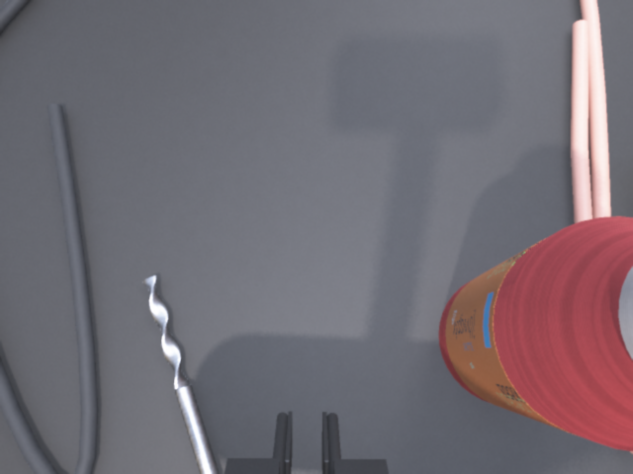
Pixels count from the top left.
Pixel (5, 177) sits 22.3 centimeters from the camera.
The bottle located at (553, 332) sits 10.0 centimeters from the camera.
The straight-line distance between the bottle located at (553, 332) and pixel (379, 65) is 15.7 centimeters.
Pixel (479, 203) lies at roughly 20.8 centimeters from the camera.
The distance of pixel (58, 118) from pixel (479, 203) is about 18.4 centimeters.
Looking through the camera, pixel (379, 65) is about 22.4 centimeters away.
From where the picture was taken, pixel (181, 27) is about 23.5 centimeters away.
